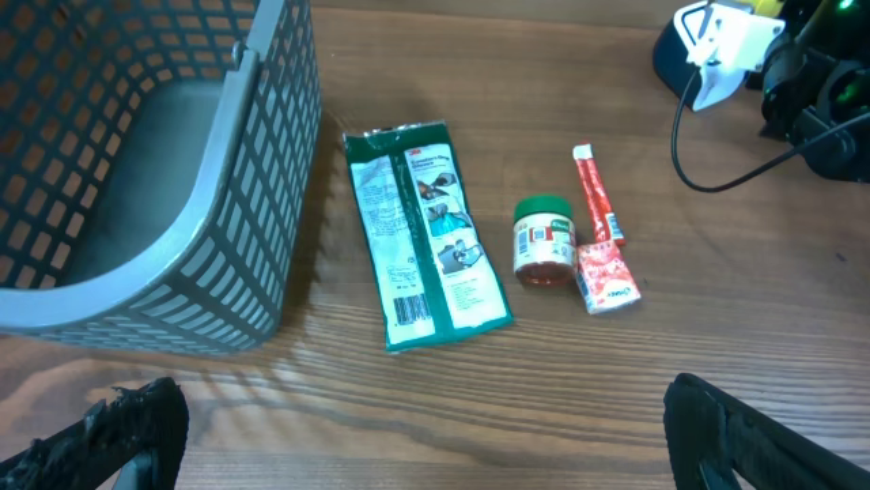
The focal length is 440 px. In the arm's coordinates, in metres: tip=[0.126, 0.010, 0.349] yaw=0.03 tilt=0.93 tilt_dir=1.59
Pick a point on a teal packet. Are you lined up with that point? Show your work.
Teal packet: pixel (439, 286)
Spot straight below the gripper: (424, 455)
Gap right in the image ≈ 0.013 m
Gap up in the image ≈ 0.169 m
Image right, in the arm's axes = (cos(yaw), sin(yaw)) = (cos(0.03), sin(0.03)) = (1.000, 0.030)
Image up, in the arm's axes = (-sin(yaw), cos(yaw)) = (-0.030, 1.000)
Move = gap right · image right + gap up · image up = 0.013 · (1.000, 0.030) + 0.169 · (-0.030, 1.000) = (0.008, 0.169) m
Goal = tip + move = (0.126, 0.010) + (0.008, 0.169) = (0.134, 0.179) m
Distance to move = √(0.008² + 0.169²) = 0.169 m
Lined up (within 0.02 m)? 0.169 ≥ 0.02, so no
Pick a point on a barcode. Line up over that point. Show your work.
Barcode: pixel (412, 308)
Spot straight below the gripper: (424, 455)
Gap right in the image ≈ -0.016 m
Gap up in the image ≈ 0.143 m
Image right, in the arm's axes = (cos(yaw), sin(yaw)) = (cos(0.03), sin(0.03)) = (1.000, 0.030)
Image up, in the arm's axes = (-sin(yaw), cos(yaw)) = (-0.030, 1.000)
Move = gap right · image right + gap up · image up = -0.016 · (1.000, 0.030) + 0.143 · (-0.030, 1.000) = (-0.020, 0.143) m
Goal = tip + move = (0.126, 0.010) + (-0.020, 0.143) = (0.106, 0.153) m
Distance to move = √((-0.020)² + 0.143²) = 0.144 m
Lined up before moving (within 0.02 m)? 0.144 ≥ 0.02, so no
